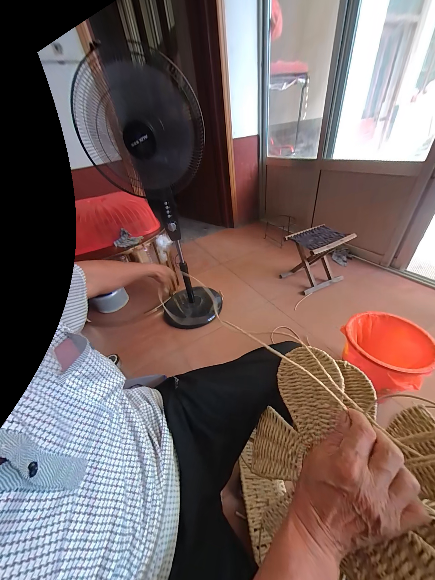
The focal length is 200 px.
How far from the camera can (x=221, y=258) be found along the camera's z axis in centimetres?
177.5

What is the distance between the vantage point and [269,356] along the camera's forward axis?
0.423m

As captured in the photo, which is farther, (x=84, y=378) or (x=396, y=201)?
(x=396, y=201)

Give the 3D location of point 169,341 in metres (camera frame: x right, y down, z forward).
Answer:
(-0.269, 0.291, 1.143)

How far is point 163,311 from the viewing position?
1283 mm

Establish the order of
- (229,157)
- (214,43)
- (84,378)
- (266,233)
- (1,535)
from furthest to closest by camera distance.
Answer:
(266,233)
(229,157)
(214,43)
(84,378)
(1,535)

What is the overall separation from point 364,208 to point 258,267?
80.3 centimetres

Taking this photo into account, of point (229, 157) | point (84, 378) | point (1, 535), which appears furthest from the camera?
point (229, 157)

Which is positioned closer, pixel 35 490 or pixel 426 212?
pixel 35 490

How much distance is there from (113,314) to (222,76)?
61.39 inches

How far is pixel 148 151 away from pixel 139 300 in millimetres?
1033

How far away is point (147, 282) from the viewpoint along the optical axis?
4.803ft

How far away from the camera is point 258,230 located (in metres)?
2.003

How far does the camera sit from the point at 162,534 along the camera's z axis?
27.6cm

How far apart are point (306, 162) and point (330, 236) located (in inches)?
28.46

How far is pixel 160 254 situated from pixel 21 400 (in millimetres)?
1040

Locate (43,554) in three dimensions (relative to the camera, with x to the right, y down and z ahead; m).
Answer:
(-0.152, 0.232, 0.178)

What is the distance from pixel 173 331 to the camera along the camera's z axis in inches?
46.20

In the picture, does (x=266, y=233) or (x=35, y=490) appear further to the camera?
(x=266, y=233)

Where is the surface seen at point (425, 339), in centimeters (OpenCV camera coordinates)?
(69.6, 16.7, 68.1)

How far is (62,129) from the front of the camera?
1.983 ft

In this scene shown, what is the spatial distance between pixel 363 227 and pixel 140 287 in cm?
162.6

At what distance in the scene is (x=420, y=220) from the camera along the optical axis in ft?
3.922
